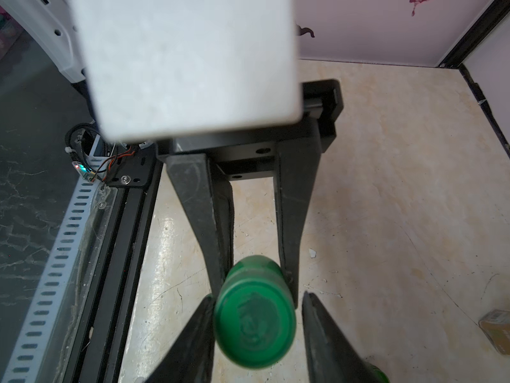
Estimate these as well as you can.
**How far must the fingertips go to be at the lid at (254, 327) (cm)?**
I estimate 1.3 cm.

